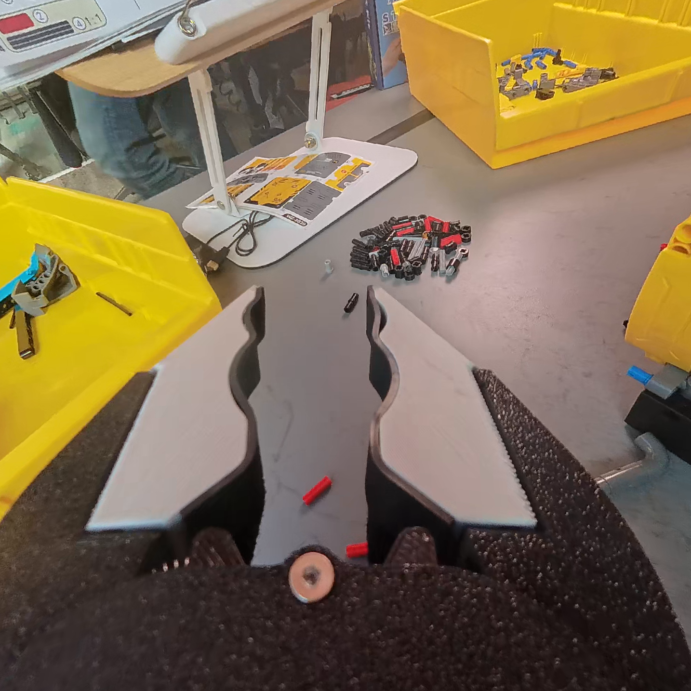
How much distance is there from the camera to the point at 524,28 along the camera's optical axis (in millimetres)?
500

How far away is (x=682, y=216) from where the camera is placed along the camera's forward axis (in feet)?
0.891

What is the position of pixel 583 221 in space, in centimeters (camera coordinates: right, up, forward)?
(17.0, 9.1, 28.8)

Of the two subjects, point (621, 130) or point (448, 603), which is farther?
point (621, 130)

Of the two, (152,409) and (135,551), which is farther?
(152,409)

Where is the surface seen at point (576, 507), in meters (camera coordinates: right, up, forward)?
(0.038, -0.027, 0.069)

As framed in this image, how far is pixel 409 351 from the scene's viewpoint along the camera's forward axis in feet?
0.336

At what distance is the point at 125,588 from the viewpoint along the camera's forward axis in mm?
51

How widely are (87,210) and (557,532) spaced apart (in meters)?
0.314

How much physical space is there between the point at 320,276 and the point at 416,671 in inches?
10.96

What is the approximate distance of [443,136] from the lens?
0.426 m

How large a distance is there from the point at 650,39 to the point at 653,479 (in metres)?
0.441

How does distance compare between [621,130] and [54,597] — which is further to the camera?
[621,130]

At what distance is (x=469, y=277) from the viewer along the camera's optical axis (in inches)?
10.75

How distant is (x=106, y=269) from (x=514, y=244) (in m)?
0.314

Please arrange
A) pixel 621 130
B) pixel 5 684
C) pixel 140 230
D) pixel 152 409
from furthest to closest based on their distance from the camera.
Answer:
pixel 621 130, pixel 140 230, pixel 152 409, pixel 5 684

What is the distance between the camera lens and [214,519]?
0.066 metres

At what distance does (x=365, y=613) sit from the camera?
0.050 metres

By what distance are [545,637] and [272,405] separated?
19.5cm

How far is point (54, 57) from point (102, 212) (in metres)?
0.084

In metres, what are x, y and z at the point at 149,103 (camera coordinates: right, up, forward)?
(-0.804, 0.994, 1.498)

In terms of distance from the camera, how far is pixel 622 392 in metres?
0.199

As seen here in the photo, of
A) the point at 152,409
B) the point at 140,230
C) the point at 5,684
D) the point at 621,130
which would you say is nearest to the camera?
the point at 5,684
